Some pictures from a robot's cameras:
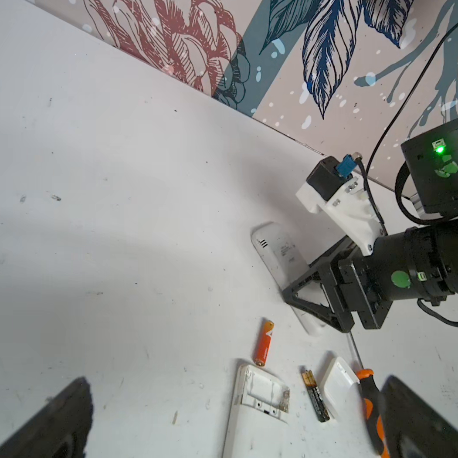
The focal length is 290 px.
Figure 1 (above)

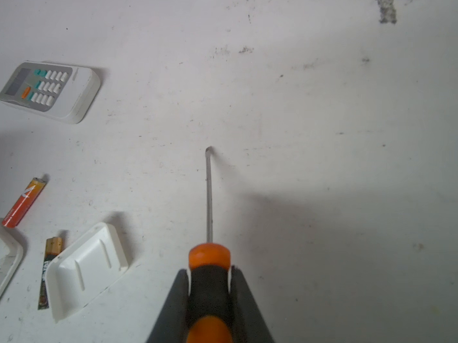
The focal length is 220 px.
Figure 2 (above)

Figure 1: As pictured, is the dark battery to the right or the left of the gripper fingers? right
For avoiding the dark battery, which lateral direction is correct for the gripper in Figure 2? right
